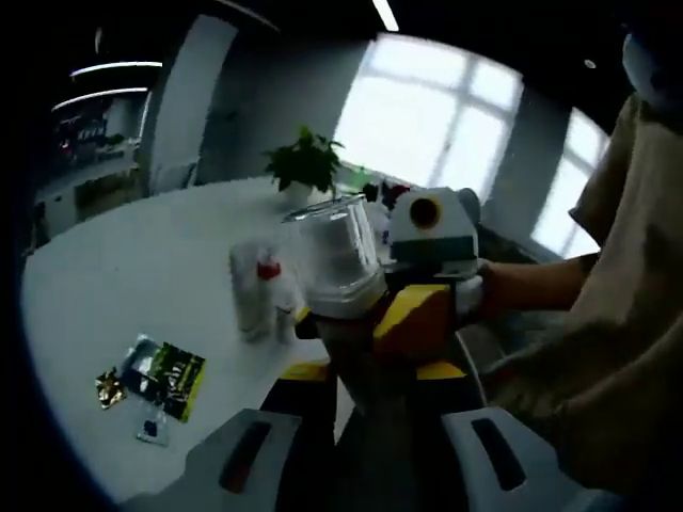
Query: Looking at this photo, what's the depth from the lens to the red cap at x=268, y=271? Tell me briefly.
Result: About 32.2 cm.
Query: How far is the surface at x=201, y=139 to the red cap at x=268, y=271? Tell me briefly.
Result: Around 296.3 cm.
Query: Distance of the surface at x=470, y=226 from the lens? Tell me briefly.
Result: About 16.6 cm.
